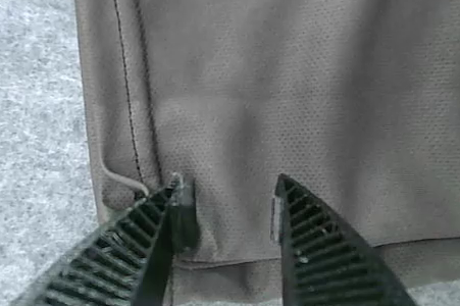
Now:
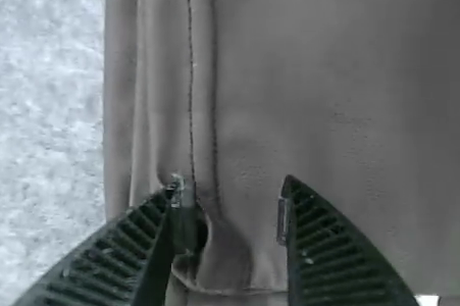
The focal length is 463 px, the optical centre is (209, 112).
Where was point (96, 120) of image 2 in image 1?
[83, 139]
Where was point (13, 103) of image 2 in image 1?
[14, 133]
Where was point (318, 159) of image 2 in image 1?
[276, 147]
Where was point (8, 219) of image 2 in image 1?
[17, 239]
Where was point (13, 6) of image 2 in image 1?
[8, 52]
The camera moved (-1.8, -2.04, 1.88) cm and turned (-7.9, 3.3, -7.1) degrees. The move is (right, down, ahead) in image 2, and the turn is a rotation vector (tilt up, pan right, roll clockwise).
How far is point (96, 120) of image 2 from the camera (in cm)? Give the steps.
In image 1: (83, 139)
Lens distortion: small
Without the rotation = (83, 139) rotated by (7.9, -3.3, 7.1) degrees = (55, 57)
Disparity in y = 57 - 120 = -63 px
Pixels from centre = 57 - 112 = -55 px
Depth = (focal length · move down - pixels from centre · move ahead) / disparity = (463 · (-2.04) - (-55) · 1.88) / (-63) = (-944.52 - (-103.4)) / (-63) = -841.12 / (-63) = 13.4 cm
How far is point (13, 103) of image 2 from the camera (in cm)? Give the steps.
In image 1: (14, 133)
Lens distortion: small
Without the rotation = (14, 133) rotated by (7.9, -3.3, 7.1) degrees = (-17, 42)
Disparity in y = 42 - 103 = -61 px
Pixels from centre = 42 - 112 = -70 px
Depth = (focal length · move down - pixels from centre · move ahead) / disparity = (463 · (-2.04) - (-70) · 1.88) / (-61) = (-944.52 - (-131.6)) / (-61) = -812.92 / (-61) = 13.3 cm
